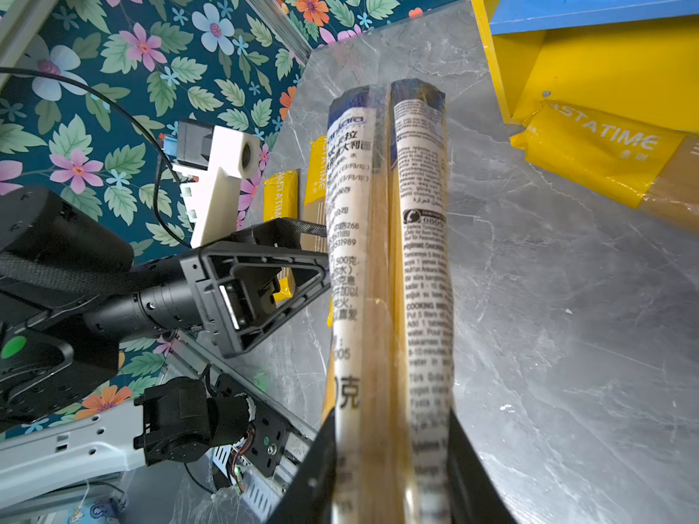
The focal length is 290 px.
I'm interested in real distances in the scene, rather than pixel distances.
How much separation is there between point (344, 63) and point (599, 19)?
557 millimetres

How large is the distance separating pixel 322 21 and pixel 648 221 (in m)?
0.771

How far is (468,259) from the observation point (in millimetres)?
359

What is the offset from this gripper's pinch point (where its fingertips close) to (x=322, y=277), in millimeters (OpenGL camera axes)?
(-27, 38, -101)

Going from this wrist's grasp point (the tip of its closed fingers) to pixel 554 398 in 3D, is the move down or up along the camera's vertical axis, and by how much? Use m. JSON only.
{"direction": "down", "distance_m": 0.078}

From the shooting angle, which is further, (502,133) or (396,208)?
(502,133)

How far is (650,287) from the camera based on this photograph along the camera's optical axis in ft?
0.793

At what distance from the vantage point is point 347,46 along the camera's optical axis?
26.51 inches

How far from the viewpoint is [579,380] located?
0.849ft

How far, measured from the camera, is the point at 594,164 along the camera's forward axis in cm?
26.5

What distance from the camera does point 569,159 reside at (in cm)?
28.1

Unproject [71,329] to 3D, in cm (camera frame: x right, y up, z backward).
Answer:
(-19.6, -4.5, -24.2)

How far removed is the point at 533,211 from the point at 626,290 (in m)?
0.119

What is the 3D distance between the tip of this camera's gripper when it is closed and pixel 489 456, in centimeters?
27.3

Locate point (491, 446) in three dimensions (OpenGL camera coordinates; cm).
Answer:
(14.7, -17.8, -29.1)

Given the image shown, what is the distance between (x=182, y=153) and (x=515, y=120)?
381 mm

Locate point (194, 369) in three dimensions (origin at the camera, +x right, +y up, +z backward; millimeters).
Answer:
(-309, -205, -656)

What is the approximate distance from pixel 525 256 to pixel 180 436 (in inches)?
18.16

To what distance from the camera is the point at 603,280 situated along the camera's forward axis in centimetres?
26.6

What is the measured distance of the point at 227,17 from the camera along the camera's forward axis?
2.265ft

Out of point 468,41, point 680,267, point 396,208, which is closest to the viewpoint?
point 396,208

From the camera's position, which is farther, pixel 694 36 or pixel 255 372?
pixel 255 372

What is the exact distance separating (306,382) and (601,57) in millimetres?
566

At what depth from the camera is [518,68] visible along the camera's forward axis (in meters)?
0.333

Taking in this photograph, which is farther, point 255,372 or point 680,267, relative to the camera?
point 255,372

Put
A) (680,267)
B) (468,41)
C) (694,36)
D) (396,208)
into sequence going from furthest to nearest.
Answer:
(468,41) → (694,36) → (680,267) → (396,208)

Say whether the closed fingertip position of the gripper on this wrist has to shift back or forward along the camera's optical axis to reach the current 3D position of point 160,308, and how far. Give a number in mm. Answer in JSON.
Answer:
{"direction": "forward", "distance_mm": 142}
